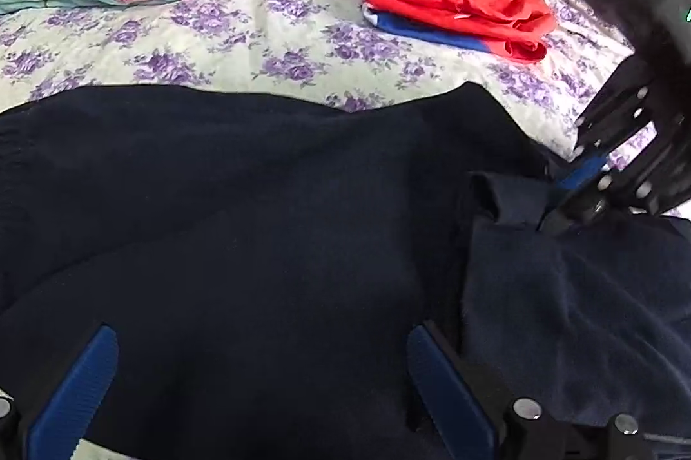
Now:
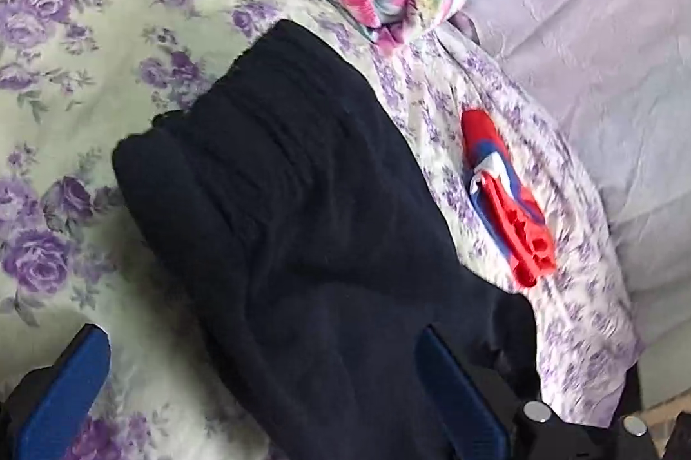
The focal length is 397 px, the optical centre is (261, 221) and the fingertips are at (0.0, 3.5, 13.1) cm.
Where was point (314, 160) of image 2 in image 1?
[11, 206]
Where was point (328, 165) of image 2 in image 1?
[25, 196]
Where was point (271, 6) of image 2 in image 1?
[49, 79]
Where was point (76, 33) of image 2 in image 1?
out of view
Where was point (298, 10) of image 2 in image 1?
[76, 56]
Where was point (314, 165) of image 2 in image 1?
[13, 208]
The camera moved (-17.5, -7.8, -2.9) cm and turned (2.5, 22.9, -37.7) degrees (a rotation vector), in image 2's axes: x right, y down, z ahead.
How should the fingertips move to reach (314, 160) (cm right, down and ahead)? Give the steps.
In image 1: (11, 206)
Lens distortion: too large to triangulate
Estimated depth ≈ 14.7 cm
Right of the camera = (x - centre x) · depth / focal length = (314 - 261) · 14.7 / 397 = 2.0 cm
Down from the camera = (y - centre y) · depth / focal length = (160 - 221) · 14.7 / 397 = -2.3 cm
From the fingertips = (right, down, depth) - fingertips = (2.0, -2.3, 14.7) - (0.0, 3.5, 13.1) = (2.0, -5.8, 1.6) cm
Would the fingertips close on that exact spot? no
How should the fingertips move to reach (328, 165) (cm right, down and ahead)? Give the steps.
In image 1: (25, 196)
Lens distortion: too large to triangulate
Estimated depth ≈ 15.1 cm
Right of the camera = (x - centre x) · depth / focal length = (328 - 261) · 15.1 / 397 = 2.5 cm
Down from the camera = (y - centre y) · depth / focal length = (165 - 221) · 15.1 / 397 = -2.1 cm
From the fingertips = (right, down, depth) - fingertips = (2.5, -2.1, 15.1) - (0.0, 3.5, 13.1) = (2.5, -5.6, 2.0) cm
Would the fingertips close on that exact spot? no
